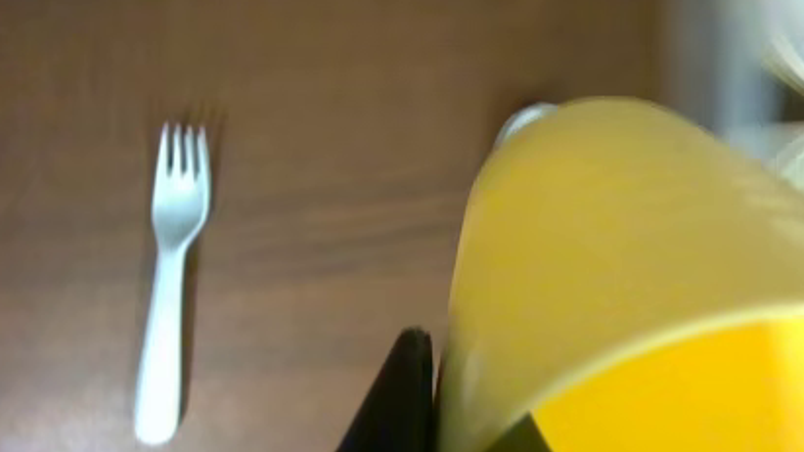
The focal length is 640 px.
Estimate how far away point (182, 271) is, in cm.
30.3
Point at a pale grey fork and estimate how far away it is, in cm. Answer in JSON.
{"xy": [180, 180], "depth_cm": 29.5}
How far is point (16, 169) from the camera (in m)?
0.296
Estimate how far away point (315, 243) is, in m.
0.308
